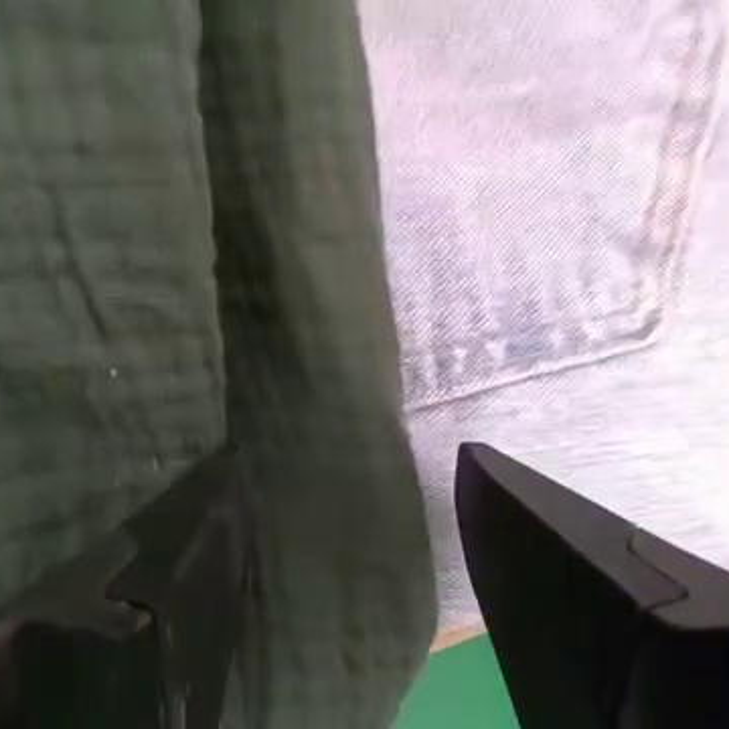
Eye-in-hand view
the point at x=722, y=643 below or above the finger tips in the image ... below
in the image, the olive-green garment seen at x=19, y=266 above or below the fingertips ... above
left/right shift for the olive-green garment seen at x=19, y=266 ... left by 0.057 m
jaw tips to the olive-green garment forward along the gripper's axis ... 0.013 m
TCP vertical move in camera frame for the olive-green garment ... up
